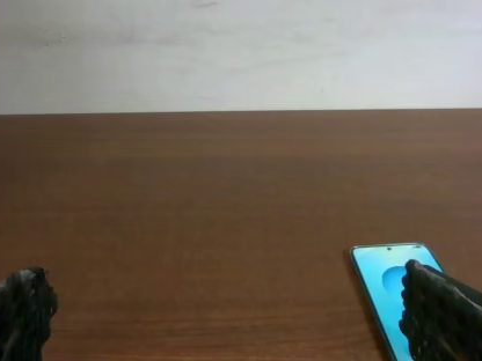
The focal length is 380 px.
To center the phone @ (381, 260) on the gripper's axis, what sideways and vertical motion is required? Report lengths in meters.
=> right 0.129 m / down 0.152 m
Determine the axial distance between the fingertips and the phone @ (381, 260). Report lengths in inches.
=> approximately 7.0 in
